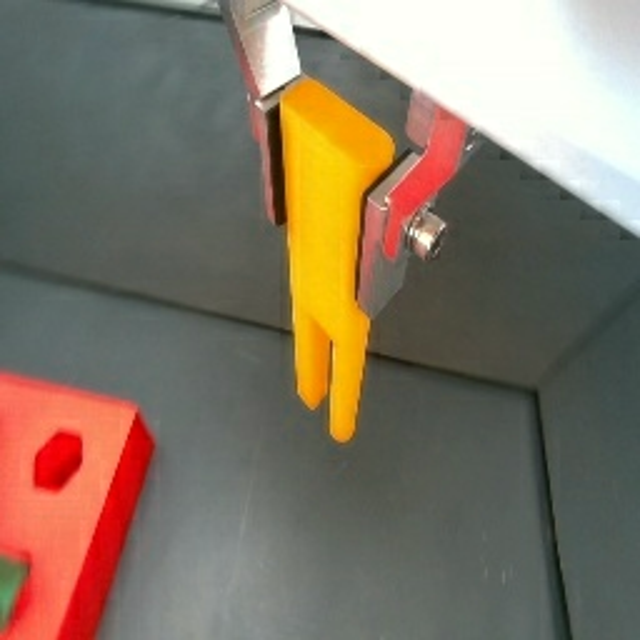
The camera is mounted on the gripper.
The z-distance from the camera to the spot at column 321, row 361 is 8.1 in.
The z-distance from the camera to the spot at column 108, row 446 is 11.4 in.
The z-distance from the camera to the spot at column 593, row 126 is 2.4 in.
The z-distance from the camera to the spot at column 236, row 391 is 14.6 in.
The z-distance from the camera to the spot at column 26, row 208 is 16.1 in.
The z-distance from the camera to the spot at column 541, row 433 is 14.2 in.
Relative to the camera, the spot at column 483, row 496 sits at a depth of 13.1 in.
